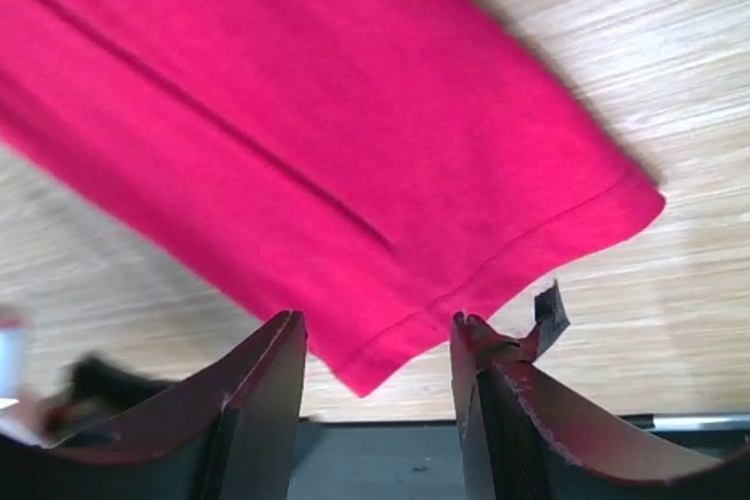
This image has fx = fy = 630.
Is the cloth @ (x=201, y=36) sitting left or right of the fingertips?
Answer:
Left.
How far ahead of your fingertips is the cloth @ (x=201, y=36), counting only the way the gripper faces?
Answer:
13.5 cm.
